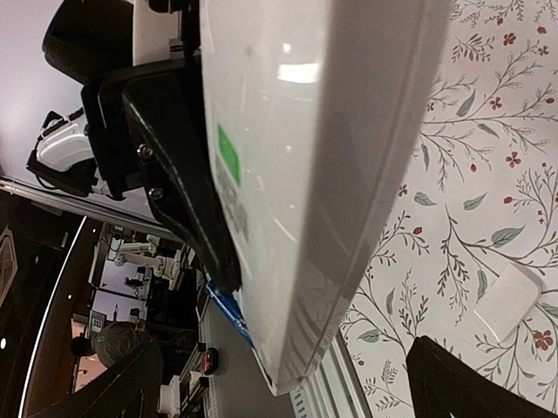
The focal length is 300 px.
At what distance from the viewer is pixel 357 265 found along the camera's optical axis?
0.045 m

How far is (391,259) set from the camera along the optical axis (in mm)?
300

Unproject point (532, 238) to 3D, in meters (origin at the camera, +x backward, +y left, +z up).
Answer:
(-0.169, -0.191, -0.023)

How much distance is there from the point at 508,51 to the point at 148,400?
14.65 inches

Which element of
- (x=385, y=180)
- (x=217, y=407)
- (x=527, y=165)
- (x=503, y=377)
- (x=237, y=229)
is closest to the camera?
(x=385, y=180)

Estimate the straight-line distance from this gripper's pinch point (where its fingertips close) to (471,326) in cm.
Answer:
19.0

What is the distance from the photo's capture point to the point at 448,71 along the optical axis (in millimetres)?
280

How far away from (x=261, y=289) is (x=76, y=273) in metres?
4.653

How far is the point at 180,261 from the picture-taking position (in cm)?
135.5

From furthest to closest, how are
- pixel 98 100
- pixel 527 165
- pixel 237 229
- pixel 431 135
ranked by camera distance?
pixel 431 135, pixel 527 165, pixel 98 100, pixel 237 229

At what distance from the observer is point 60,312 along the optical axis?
315.1 centimetres

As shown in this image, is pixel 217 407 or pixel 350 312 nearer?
pixel 350 312

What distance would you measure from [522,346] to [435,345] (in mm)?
155

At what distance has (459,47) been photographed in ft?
0.877

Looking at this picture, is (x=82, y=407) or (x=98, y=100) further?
(x=98, y=100)

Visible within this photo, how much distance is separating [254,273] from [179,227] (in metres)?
0.057

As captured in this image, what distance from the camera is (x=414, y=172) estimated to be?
0.303m

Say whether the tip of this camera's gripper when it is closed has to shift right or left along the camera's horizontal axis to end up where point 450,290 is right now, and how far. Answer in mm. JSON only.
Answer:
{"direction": "right", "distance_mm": 147}

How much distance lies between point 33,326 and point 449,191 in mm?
4697

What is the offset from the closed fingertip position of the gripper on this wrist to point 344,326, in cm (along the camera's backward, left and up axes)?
(-23.9, -7.6, -9.0)

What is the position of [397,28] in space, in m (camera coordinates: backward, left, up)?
(-0.026, -0.012, 0.019)

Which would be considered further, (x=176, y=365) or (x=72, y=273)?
(x=72, y=273)

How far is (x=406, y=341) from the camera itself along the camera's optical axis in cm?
24.8

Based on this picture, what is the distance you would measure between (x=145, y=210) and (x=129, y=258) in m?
0.695

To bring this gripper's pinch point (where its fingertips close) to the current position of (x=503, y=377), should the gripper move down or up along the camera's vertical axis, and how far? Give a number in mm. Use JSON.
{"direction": "down", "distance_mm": 74}

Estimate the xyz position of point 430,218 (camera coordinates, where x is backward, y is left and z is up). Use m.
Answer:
(-0.268, -0.147, -0.010)

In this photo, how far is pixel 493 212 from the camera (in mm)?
206
